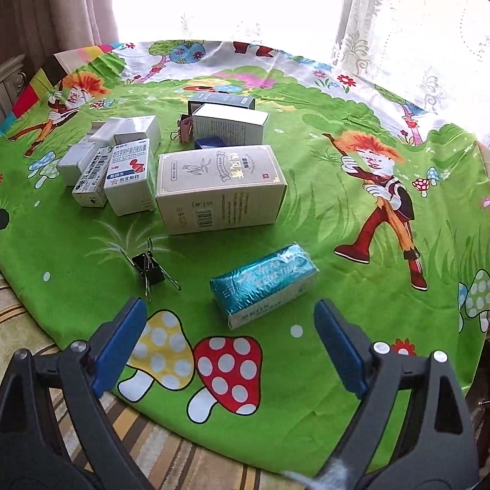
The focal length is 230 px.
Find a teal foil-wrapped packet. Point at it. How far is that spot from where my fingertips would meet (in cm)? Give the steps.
Where the fingertips would meet: pixel (233, 298), depth ≈ 12.9 cm
Teal foil-wrapped packet: pixel (261, 284), depth ≈ 14.6 cm
Forward = object depth - fingertip depth = 14.6 - 12.9 = 1.7 cm
Right of the fingertips ≈ 1.8 cm
Down from the fingertips ≈ -0.4 cm
Distance = √(forward² + right² + down²) = √(1.7² + 1.8² + (-0.4)²) = 2.5 cm
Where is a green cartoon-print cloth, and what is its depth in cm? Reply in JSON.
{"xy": [322, 225], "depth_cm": 20.6}
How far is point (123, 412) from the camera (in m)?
0.11
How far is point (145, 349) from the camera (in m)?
0.14
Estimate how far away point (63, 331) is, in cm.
13.8
